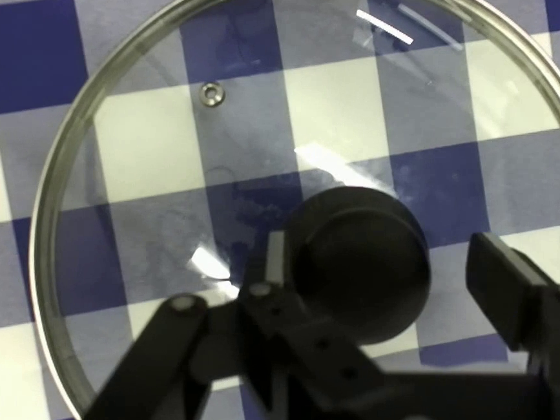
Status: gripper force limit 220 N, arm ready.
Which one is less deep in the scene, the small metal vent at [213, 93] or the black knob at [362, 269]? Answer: The black knob.
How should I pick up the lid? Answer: Grip it firmly by its central knob and lift it straight up, since the glass could break if dropped.
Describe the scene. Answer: A clear round lid with a metal rim and a black knob lies on a blue and white checkered cloth. A small metal vent is set in the glass, and light reflects off its surface. Dark gripper parts reach in from the bottom and right.
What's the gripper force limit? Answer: The gripper force limit is 220 N.
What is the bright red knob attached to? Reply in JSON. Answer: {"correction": "the knob is black, not bright red", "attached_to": "a clear glass lid"}
